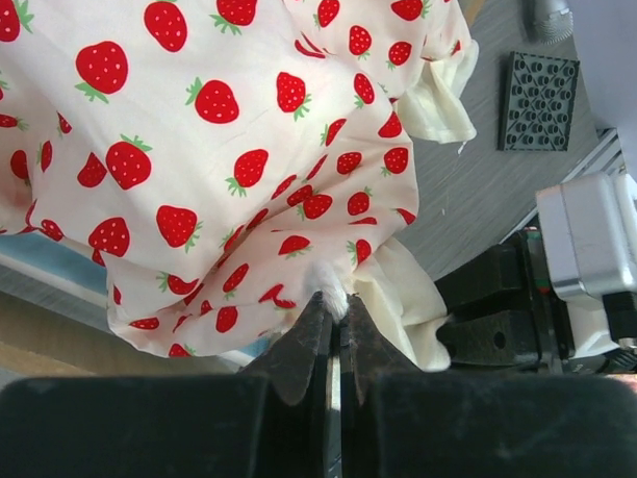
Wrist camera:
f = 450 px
Question: Can you tell me whether the spot at <312, 378> or the spot at <276, 96> is closer to the camera?
Answer: the spot at <312, 378>

Question: Tell me how far into the scene the spot at <575, 31> sits, measured from the camera. No need to be exact.
Answer: approx. 27 in

Question: What distance is the spot at <533, 115> from the camera at? No need to be exact.
Answer: approx. 24 in

Question: From the spot at <533, 115>, how far is the spot at <276, 96>? No need to be exact.
Answer: approx. 21 in

Question: I'm checking: the spot at <101, 227> further than 6 in from the camera? Answer yes or no.
Answer: yes

